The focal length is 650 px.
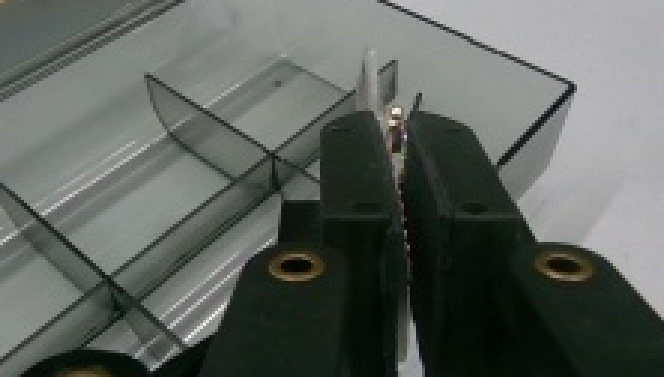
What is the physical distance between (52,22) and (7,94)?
10.6cm

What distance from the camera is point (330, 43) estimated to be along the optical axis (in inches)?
9.31

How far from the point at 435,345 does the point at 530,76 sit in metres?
0.122

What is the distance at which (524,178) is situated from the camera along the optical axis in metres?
0.186

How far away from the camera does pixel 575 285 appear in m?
0.071

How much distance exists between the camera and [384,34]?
0.709ft

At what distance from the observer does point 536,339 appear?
0.068 m

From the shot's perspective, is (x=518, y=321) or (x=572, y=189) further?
(x=572, y=189)

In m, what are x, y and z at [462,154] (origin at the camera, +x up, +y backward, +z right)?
(0.005, -0.096, 0.019)

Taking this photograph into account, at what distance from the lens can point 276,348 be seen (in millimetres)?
64

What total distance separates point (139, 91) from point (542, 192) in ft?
0.457

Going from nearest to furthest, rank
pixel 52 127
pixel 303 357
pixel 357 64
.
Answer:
pixel 303 357 → pixel 52 127 → pixel 357 64

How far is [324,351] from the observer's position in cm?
6.3

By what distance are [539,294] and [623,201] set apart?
15.8 centimetres

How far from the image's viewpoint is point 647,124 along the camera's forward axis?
0.773ft

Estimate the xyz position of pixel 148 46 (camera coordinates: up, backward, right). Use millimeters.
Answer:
(47, -216, -61)

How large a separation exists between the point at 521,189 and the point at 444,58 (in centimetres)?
4.8

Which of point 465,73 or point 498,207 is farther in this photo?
point 465,73

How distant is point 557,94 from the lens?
0.183m

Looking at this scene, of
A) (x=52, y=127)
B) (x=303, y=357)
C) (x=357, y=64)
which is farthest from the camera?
(x=357, y=64)

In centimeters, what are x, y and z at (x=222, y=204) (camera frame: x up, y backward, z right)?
(-0.5, -18.4, -3.1)

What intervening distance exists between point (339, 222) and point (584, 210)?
0.150m

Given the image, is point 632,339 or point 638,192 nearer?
point 632,339
